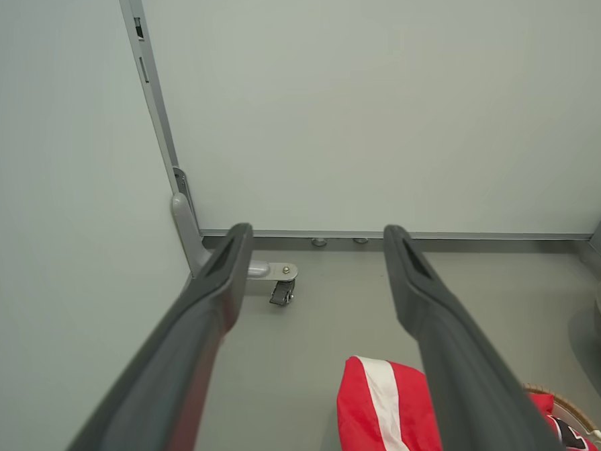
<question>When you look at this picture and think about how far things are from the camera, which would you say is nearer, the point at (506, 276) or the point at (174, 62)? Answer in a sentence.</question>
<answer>Out of the point at (506, 276) and the point at (174, 62), closest to the camera is the point at (174, 62).</answer>
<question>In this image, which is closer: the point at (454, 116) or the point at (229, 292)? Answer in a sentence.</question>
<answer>Out of the point at (454, 116) and the point at (229, 292), closest to the camera is the point at (229, 292).</answer>
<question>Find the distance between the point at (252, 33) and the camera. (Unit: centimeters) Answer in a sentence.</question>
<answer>From the lens, the point at (252, 33) is about 50.3 cm away.</answer>
